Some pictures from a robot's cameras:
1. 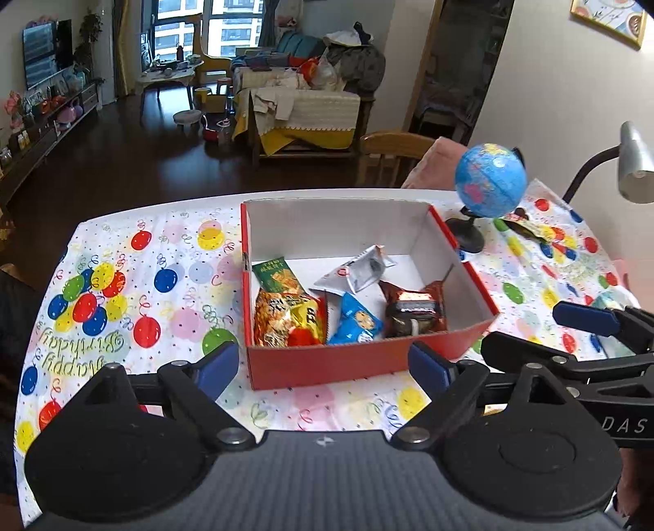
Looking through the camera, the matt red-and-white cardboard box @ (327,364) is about 0.3 m away.
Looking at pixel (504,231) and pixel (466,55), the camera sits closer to pixel (504,231).
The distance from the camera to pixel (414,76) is 1.8 m.
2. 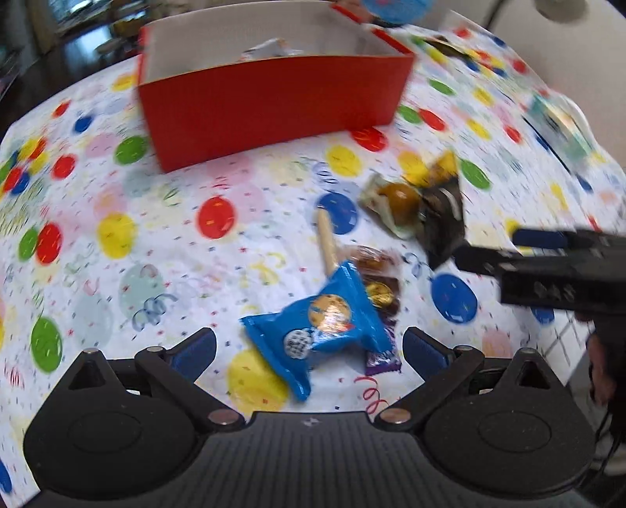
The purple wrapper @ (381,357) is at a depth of 0.2 m.
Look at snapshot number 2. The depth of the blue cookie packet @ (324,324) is 0.2 m.
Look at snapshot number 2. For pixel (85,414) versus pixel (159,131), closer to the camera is pixel (85,414).
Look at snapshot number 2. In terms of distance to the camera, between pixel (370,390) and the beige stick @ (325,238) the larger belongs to the beige stick @ (325,238).
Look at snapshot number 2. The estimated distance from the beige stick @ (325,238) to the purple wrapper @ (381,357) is 0.1 m.
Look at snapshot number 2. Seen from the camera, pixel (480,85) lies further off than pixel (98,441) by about 0.4 m.
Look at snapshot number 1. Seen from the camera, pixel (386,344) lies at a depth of 0.3 m.
